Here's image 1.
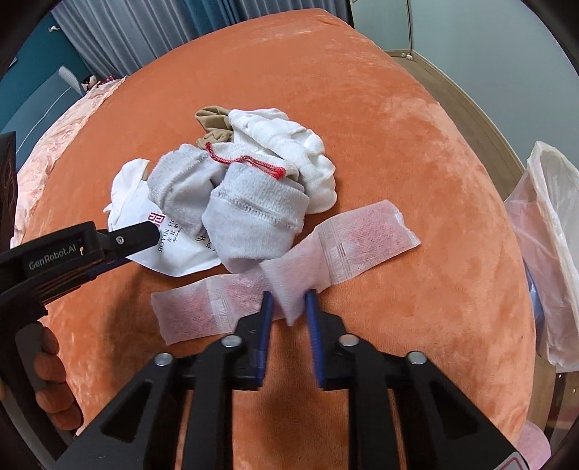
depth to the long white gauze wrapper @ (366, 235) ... 134 mm
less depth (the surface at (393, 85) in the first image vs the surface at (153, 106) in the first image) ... The surface at (393, 85) in the first image
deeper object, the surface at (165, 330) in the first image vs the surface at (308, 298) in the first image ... The surface at (165, 330) in the first image
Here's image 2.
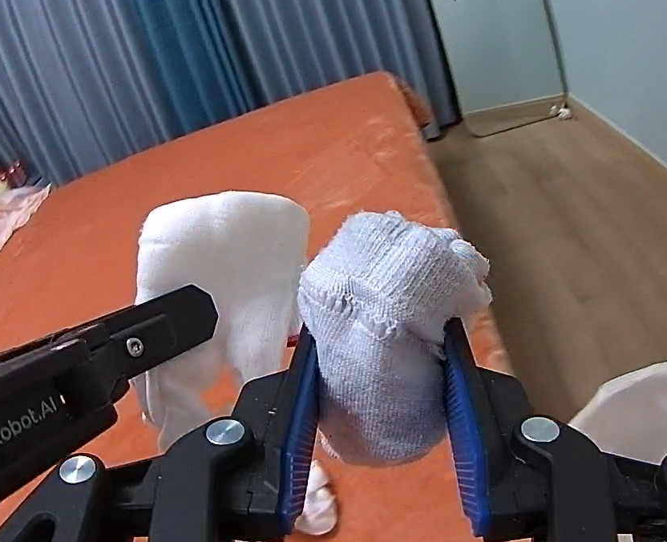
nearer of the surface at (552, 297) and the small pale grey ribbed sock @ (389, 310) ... The small pale grey ribbed sock @ (389, 310)
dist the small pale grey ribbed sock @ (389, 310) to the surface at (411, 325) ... 5 mm
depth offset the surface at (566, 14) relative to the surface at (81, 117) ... -449 mm
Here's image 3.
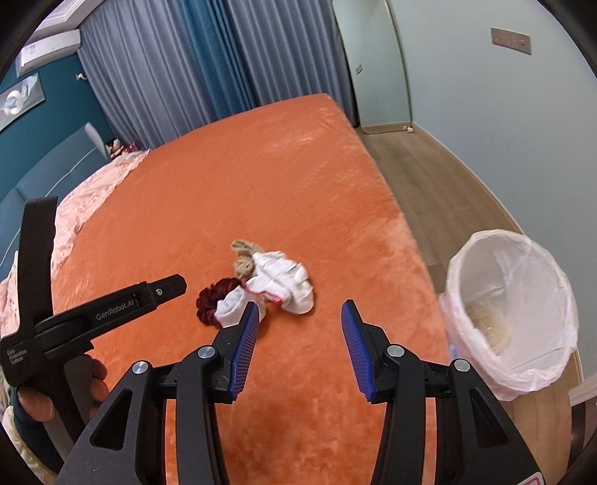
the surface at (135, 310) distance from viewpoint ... 108 mm
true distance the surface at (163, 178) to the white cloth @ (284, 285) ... 889 mm
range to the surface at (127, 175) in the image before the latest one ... 1550 mm
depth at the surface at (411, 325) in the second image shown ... 101 mm
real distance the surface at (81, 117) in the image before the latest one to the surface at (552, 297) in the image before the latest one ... 2134 mm
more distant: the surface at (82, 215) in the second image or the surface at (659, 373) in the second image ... The surface at (82, 215) in the second image
